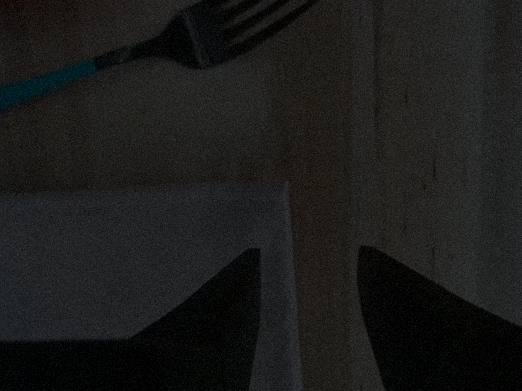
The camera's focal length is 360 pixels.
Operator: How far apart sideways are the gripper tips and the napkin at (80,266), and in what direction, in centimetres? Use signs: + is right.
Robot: -9.5
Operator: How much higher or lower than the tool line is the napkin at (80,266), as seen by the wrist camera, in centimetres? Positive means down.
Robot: +2.6
